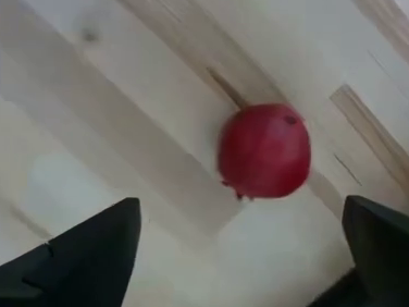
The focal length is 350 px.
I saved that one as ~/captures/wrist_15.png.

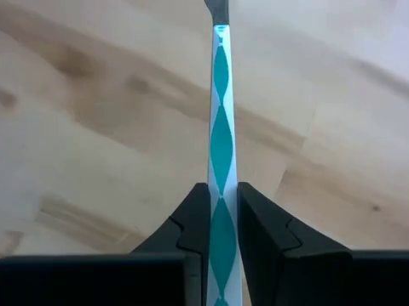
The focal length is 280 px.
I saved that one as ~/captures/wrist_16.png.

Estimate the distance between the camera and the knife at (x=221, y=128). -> I'd estimate 10.3 centimeters.
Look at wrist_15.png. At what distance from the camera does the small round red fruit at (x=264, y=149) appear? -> About 16.4 centimeters.
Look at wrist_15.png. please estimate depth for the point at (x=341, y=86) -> Maybe 18.6 centimeters.
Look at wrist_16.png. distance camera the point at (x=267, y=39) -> It's roughly 19.5 centimeters from the lens.
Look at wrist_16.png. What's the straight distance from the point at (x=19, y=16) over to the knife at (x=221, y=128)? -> About 16.9 centimeters.
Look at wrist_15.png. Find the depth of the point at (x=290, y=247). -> The camera is 21.3 centimeters from the point at (x=290, y=247).
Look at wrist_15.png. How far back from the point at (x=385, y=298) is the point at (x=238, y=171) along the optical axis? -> It's 8.7 centimeters deeper.
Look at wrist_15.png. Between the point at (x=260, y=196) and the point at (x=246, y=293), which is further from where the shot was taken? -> The point at (x=246, y=293) is deeper.
